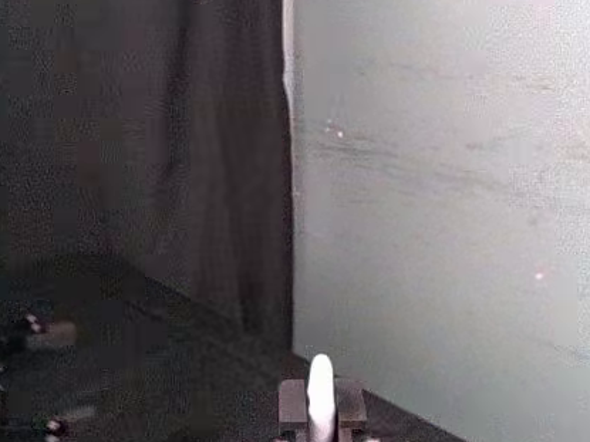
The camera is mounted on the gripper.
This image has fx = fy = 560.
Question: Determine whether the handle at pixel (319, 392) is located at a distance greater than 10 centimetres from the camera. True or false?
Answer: true

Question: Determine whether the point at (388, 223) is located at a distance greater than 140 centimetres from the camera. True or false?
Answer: false

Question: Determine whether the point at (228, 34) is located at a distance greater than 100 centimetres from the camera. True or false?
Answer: false

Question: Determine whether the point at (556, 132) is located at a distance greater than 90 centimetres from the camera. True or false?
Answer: false

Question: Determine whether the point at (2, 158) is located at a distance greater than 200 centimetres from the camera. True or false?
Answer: false

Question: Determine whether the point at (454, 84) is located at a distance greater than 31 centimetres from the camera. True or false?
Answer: true

